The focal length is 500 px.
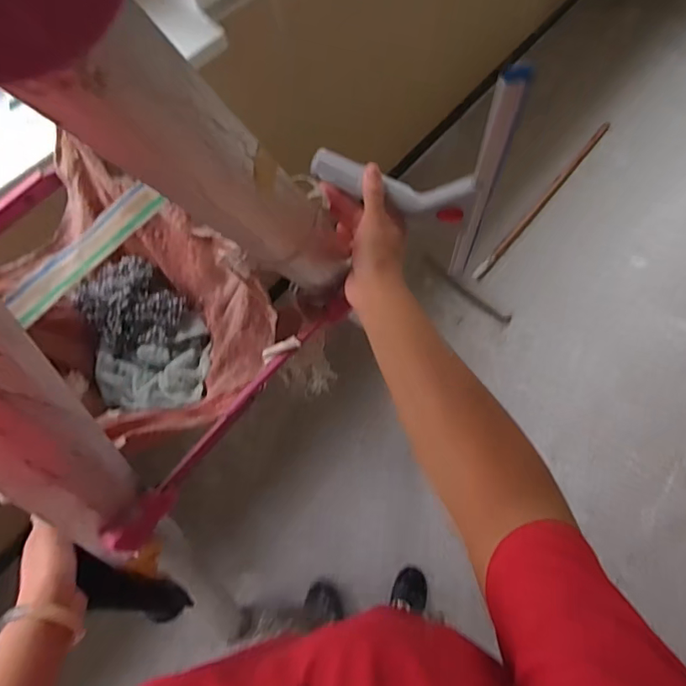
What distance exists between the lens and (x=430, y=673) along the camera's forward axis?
0.258 meters

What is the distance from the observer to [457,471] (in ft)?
1.336

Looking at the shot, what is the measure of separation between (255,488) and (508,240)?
4.003ft

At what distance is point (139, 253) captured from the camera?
0.678 metres

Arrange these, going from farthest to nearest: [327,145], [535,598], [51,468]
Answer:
[327,145], [51,468], [535,598]

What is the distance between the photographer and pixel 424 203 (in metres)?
0.472

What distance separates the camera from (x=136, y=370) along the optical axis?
0.680m

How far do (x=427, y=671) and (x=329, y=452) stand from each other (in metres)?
1.300

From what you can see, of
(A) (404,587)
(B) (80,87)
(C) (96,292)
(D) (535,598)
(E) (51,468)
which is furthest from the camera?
(A) (404,587)

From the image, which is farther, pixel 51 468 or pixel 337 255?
pixel 337 255

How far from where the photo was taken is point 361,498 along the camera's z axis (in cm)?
150.1

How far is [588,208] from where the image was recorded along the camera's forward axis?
6.100 feet

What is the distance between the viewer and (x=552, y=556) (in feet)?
0.989

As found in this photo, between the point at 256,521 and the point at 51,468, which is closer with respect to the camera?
the point at 51,468

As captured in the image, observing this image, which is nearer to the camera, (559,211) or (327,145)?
(327,145)

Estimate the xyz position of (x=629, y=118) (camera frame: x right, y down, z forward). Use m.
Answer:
(1.348, -1.059, 2.093)

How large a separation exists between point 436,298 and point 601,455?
79.9 cm

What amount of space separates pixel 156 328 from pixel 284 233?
308mm

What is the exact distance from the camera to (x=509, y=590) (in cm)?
31.2

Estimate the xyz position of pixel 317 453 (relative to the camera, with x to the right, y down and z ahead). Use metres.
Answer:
(-0.063, 0.325, 1.558)

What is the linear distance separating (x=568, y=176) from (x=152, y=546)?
1.958m

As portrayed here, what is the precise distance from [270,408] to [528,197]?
3.945 ft

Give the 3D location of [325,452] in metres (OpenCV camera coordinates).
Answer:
(-0.038, 0.322, 1.550)
